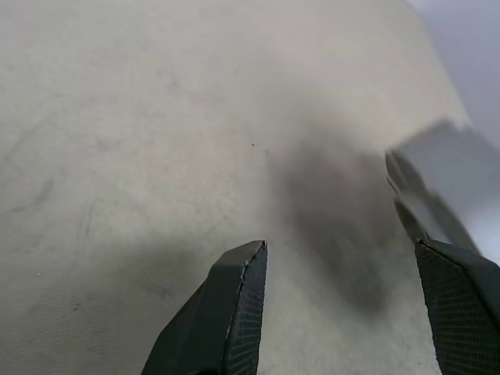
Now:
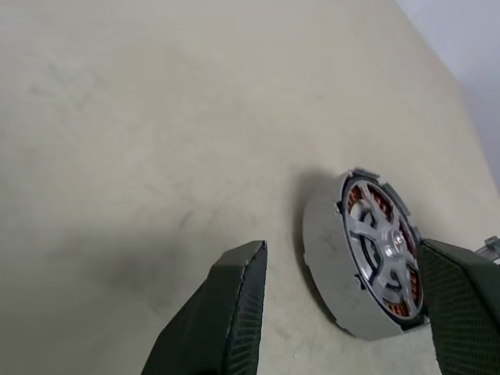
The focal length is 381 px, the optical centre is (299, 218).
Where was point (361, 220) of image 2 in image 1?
moved
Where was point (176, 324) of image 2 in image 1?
on the gripper
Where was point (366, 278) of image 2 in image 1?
moved
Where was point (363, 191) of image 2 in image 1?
moved
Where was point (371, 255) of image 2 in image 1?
moved
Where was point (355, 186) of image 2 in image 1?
moved
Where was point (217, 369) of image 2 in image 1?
on the gripper
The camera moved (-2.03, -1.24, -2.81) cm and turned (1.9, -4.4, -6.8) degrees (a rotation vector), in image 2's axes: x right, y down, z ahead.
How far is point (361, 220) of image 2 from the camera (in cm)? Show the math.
Same point in image 1: it moved, so can't triangulate
Estimated depth ≈ 15.1 cm
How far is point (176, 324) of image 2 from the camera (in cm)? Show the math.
Same point in image 1: it moves with the camera, so can't triangulate
Estimated depth ≈ 7.4 cm
